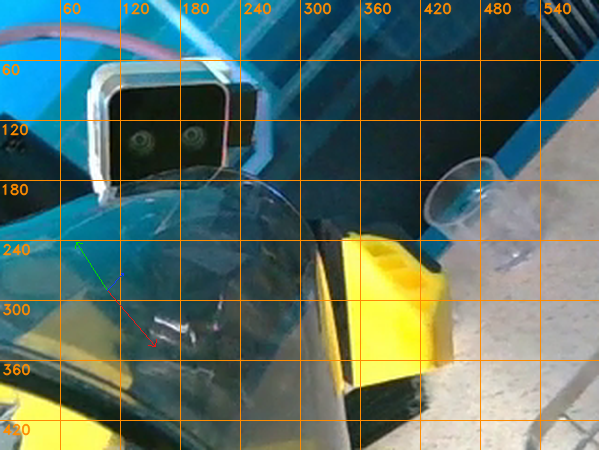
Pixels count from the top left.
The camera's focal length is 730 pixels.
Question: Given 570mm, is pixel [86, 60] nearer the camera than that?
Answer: no

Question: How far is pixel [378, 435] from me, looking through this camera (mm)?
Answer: 691mm from the camera.

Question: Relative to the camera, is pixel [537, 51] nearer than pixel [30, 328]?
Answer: no

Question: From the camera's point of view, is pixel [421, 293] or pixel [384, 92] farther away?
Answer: I think pixel [384, 92].

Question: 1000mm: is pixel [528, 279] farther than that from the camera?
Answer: no

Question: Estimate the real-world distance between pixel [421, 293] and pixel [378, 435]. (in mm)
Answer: Roughly 485mm.

